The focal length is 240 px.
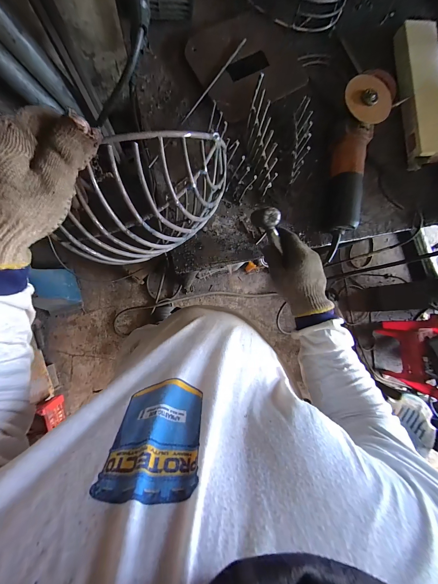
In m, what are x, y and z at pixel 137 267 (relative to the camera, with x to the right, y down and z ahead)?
(-0.406, -0.120, 1.179)

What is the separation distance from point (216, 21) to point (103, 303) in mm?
1175

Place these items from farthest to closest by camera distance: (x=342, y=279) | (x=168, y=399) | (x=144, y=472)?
(x=342, y=279), (x=168, y=399), (x=144, y=472)

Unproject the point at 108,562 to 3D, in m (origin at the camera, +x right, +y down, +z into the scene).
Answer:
(-0.057, 0.138, 0.121)

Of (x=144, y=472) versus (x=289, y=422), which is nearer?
(x=144, y=472)

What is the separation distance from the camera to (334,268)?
1.45 m

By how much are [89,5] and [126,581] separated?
129.0 cm

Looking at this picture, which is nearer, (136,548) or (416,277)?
(136,548)

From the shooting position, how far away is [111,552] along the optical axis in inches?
4.87

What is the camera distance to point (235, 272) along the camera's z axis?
1.37 metres

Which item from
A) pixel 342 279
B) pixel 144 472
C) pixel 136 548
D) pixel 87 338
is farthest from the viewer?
pixel 342 279

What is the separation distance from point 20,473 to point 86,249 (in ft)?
0.68

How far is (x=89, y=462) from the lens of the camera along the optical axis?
165 millimetres

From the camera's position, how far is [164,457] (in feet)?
0.56

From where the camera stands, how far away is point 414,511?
175mm

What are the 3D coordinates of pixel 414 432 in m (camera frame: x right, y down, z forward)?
(0.848, 0.608, 1.023)

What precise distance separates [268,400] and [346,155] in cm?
47.2

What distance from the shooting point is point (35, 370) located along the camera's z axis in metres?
1.04

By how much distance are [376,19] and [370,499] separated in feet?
3.00

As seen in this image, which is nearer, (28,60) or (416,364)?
(28,60)

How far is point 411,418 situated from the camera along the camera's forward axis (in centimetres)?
101.5

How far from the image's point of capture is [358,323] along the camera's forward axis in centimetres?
148.0

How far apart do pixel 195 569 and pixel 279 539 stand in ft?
0.18
